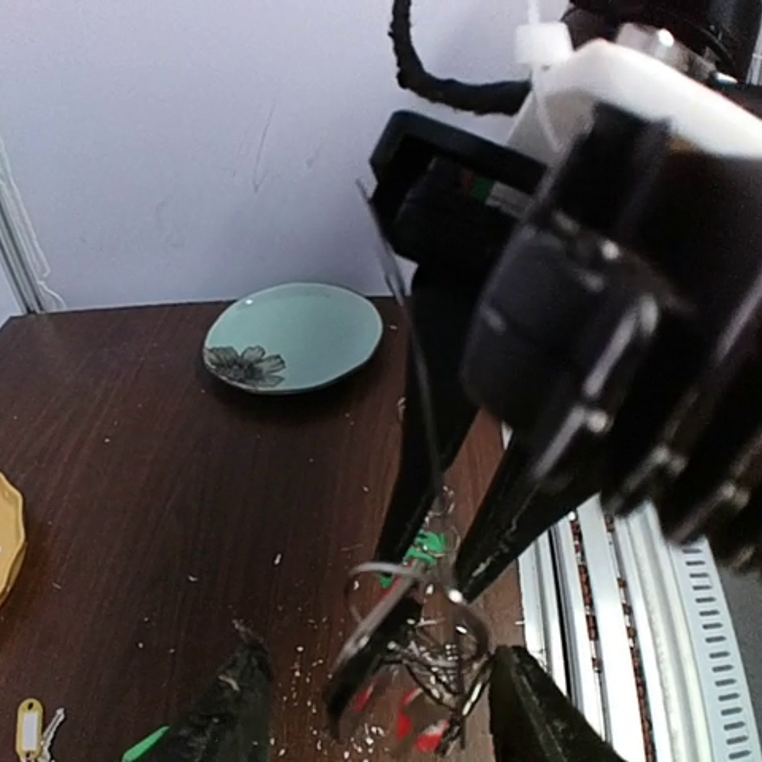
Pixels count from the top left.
Query: Along the hand's own axes, what displacement gets it to the cream-tagged key at x=32, y=729? In cm, please. A rough figure will do.
Result: left: 25 cm, then down: 24 cm, then forward: 8 cm
